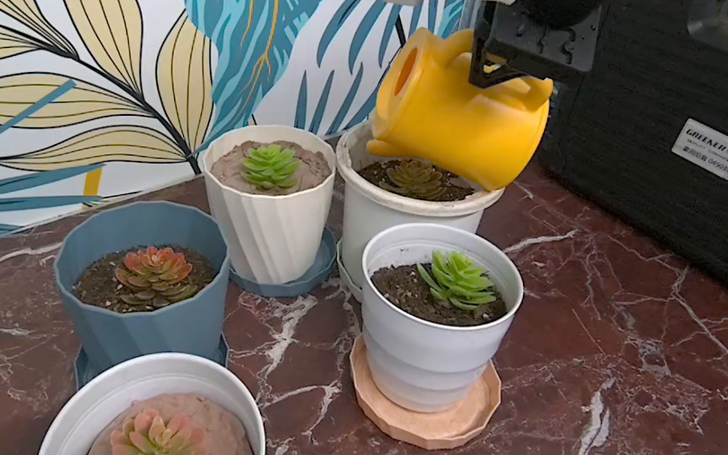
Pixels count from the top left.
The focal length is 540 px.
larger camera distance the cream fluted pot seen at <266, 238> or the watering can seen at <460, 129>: cream fluted pot
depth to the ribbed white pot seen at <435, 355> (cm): 42.5
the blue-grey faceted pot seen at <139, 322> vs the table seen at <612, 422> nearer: blue-grey faceted pot
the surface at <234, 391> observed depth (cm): 33.8
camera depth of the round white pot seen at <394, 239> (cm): 50.4
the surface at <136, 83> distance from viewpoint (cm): 64.9
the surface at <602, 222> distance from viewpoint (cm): 77.8
